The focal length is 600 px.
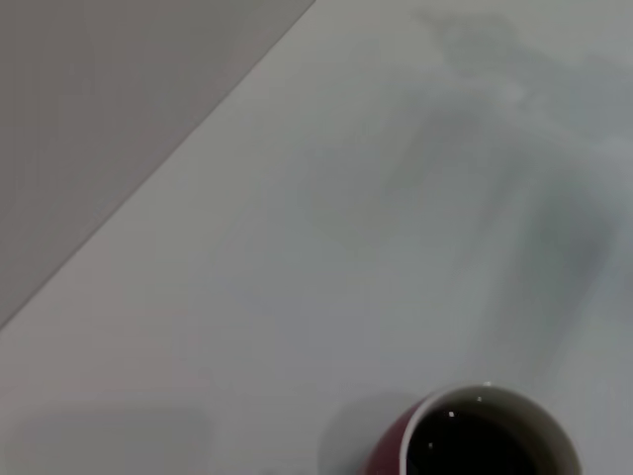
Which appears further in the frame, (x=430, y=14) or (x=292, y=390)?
(x=430, y=14)

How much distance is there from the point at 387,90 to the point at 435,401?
303 millimetres

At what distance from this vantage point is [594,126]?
484mm

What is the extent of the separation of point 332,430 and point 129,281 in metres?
0.160

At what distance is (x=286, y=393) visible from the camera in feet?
1.155

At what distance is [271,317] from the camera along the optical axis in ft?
1.243

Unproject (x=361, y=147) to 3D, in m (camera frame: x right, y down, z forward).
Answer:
(0.040, -0.071, 0.461)

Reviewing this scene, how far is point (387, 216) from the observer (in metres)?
0.426

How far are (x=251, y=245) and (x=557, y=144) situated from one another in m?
0.252

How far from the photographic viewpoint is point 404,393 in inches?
13.97

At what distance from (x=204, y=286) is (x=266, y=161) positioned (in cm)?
11.3

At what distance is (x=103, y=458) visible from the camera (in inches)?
12.94

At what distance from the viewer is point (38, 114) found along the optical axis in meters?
0.306

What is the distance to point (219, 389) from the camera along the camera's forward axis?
0.352m

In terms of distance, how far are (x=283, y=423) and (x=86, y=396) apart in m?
0.113

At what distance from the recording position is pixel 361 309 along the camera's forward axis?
1.262 ft

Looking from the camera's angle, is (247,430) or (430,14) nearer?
(247,430)

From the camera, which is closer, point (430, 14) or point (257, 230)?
point (257, 230)

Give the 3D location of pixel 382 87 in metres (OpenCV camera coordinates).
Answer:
(0.060, -0.126, 0.499)

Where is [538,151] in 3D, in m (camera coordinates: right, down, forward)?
(0.175, -0.068, 0.466)

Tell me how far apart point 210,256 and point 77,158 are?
0.102 metres
